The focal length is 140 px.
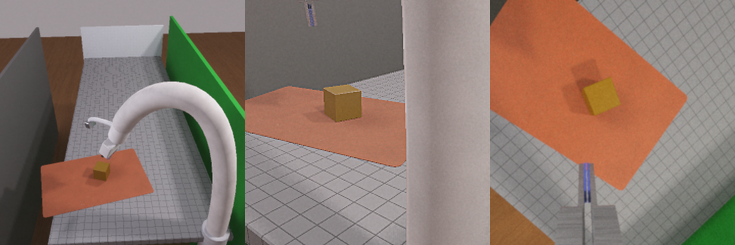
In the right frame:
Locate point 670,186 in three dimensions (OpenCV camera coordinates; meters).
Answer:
(0.141, 0.167, 0.384)

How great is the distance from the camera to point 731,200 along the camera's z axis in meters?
0.498

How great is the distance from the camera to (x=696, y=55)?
375 millimetres

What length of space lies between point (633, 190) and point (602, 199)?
8.2 cm

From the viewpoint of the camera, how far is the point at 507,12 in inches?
9.36

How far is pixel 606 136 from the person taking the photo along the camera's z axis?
1.046 ft

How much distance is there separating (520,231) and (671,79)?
1.473 metres

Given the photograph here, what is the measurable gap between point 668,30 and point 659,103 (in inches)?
6.39

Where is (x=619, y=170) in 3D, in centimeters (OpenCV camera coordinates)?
(1.2, 11.7, 33.6)

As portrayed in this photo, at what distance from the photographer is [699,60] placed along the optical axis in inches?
14.93

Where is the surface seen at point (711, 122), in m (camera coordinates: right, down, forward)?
(0.240, 0.003, 0.405)

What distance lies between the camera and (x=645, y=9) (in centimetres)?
32.7

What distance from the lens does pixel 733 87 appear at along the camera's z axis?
1.360ft

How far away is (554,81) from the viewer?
0.274 meters

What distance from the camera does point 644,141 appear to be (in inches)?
13.77
